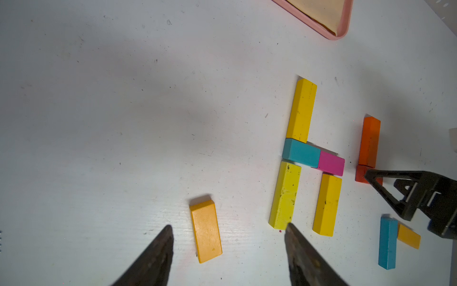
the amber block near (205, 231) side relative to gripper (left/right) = Left
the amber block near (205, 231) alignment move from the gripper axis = 2.6 centimeters left, 8.4 centimeters down
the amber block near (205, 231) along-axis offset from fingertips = 5.9 centimeters
